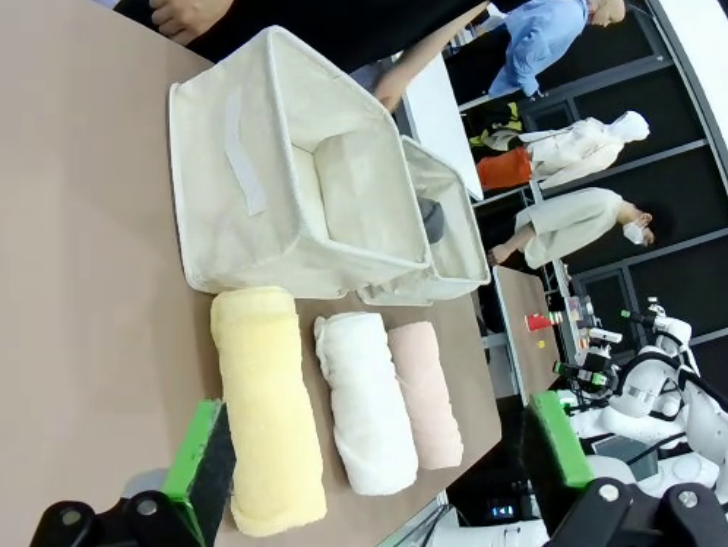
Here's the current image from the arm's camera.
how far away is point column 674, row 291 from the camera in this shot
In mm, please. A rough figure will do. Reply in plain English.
3895 millimeters.
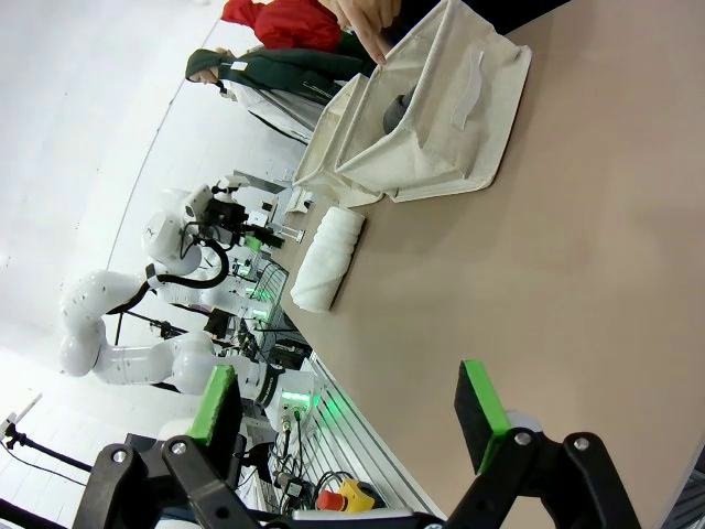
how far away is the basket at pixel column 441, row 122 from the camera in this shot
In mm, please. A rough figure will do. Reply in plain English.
406 millimeters.
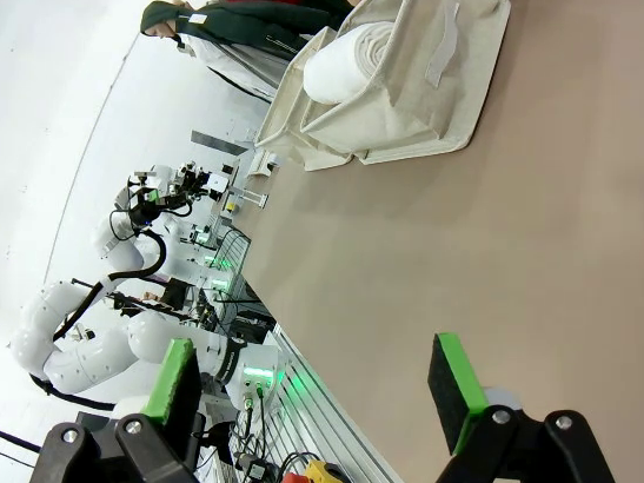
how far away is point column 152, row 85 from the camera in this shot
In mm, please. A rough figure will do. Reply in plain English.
4222 millimeters.
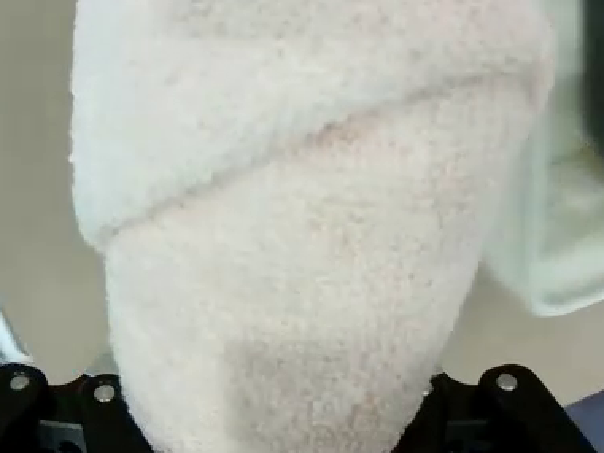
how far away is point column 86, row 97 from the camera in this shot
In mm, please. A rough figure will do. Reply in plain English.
78 millimeters.
